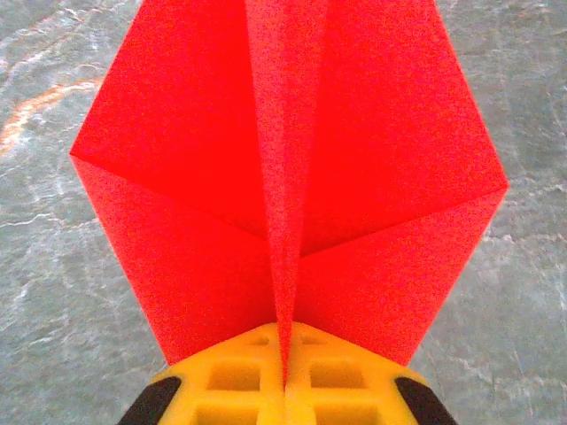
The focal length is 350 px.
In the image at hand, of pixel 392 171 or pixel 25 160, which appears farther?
pixel 25 160

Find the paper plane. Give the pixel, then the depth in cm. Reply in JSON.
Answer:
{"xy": [381, 177], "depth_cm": 9.8}

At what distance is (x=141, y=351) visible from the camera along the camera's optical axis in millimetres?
126

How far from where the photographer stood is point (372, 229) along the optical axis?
9.9cm

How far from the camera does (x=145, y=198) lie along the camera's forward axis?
0.329 ft

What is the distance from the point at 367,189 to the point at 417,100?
0.031 m

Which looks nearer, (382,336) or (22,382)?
(382,336)

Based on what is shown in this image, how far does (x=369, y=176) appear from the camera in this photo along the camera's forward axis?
0.320 ft

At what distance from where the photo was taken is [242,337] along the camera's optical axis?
0.262 feet

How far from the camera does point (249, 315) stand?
0.102 metres

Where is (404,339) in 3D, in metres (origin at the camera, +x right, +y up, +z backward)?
(0.038, -0.042, -0.111)

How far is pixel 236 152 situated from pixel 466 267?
0.090 meters

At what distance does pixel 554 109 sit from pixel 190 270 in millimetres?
138

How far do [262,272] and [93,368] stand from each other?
3.20 inches

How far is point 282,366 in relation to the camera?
0.221 ft

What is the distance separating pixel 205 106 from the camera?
0.095 meters

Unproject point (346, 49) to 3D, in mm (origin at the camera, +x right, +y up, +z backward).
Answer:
(16, 44, -95)

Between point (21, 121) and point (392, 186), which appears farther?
point (21, 121)
